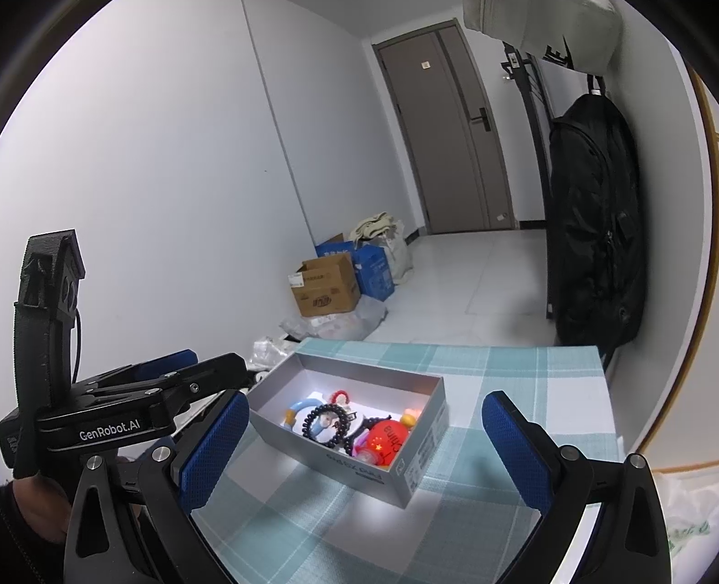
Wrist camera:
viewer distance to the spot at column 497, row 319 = 42.5 inches
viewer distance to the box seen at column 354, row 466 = 6.6 inches
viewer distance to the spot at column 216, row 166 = 38.9 inches
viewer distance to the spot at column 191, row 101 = 32.4 inches
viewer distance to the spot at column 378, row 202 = 81.1 inches
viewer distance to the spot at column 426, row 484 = 7.2 inches
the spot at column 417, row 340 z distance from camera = 44.3 inches
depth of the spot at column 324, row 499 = 7.6 inches
